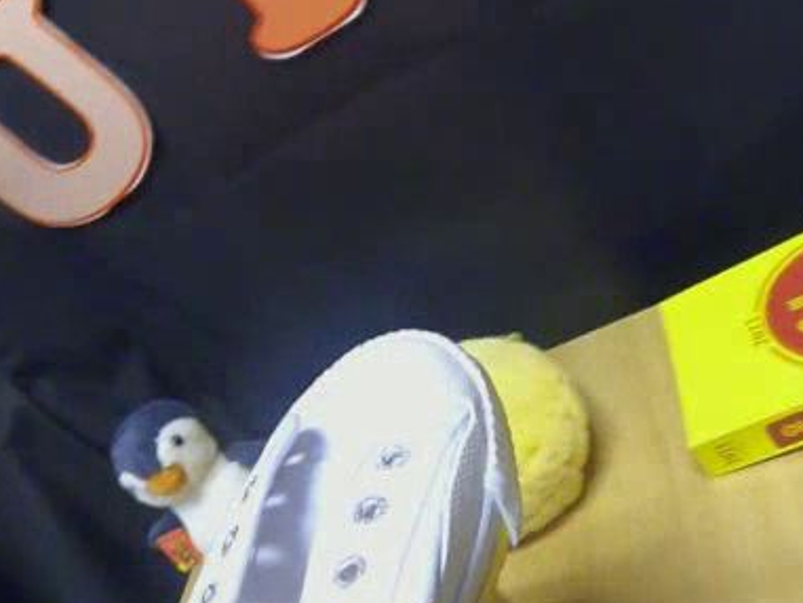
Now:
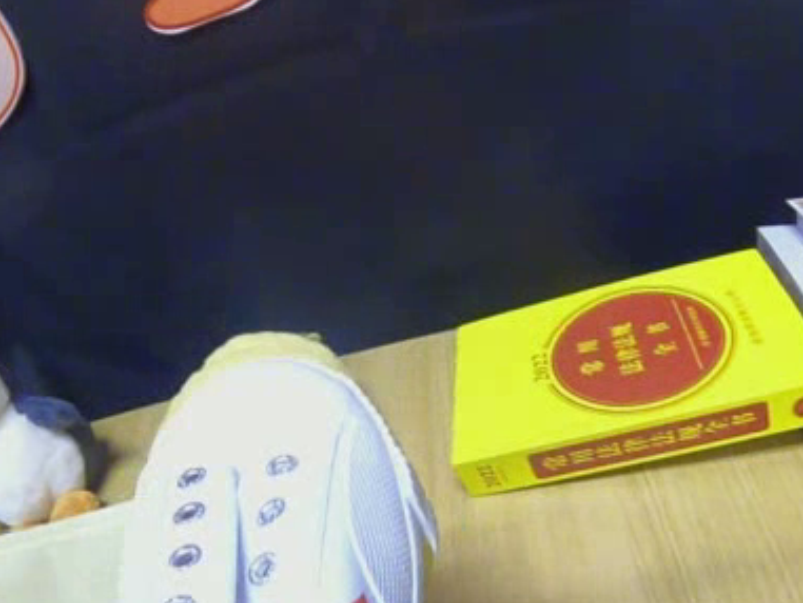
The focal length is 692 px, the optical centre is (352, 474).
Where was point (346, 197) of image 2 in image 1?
[513, 191]
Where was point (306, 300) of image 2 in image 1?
[497, 303]
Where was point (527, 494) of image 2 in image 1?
[770, 465]
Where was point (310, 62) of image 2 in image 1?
[434, 62]
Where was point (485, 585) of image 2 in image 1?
[756, 569]
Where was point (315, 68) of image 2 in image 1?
[442, 67]
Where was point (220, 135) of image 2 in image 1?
[368, 151]
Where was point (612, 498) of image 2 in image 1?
out of view
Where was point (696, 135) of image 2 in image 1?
out of view
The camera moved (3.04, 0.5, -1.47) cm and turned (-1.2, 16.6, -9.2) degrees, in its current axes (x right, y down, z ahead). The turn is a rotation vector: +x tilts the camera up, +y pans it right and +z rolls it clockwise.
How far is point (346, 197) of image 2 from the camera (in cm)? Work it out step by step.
Match in image 1: (513, 191)
Lens distortion: too large to triangulate
Depth by eye ≈ 61.3 cm
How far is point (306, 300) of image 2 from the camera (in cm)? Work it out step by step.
Match in image 1: (497, 303)
Lens distortion: too large to triangulate
Depth by eye ≈ 71.5 cm
